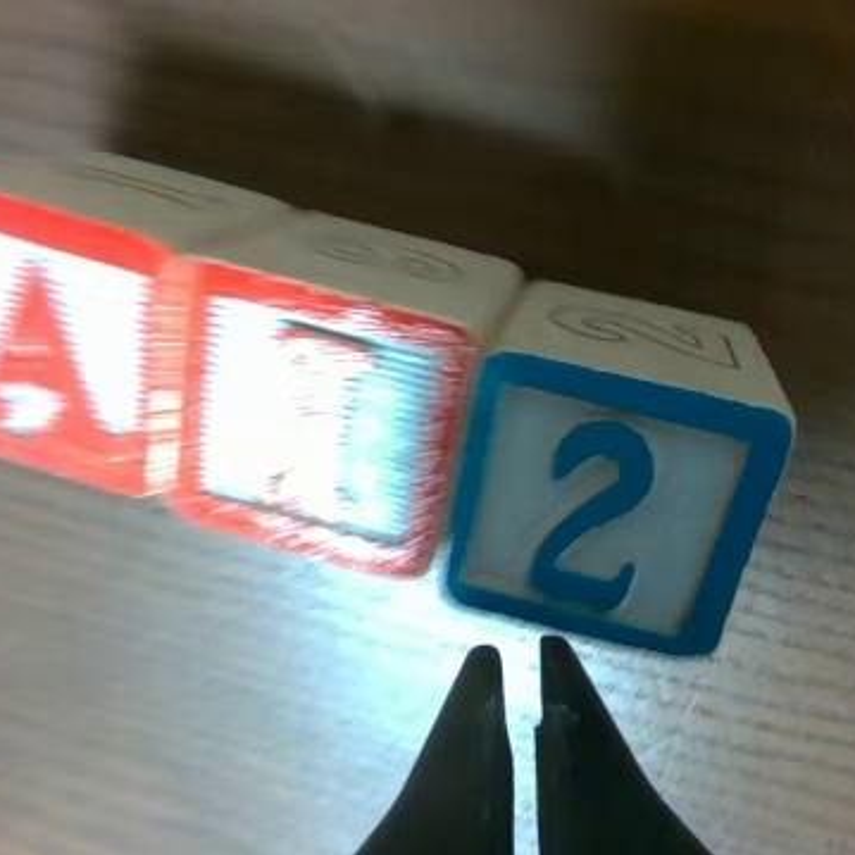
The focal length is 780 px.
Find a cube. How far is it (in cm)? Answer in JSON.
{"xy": [629, 425], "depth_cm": 7.1}
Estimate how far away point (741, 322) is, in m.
0.10
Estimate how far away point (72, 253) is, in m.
0.07
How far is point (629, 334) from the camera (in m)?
0.08
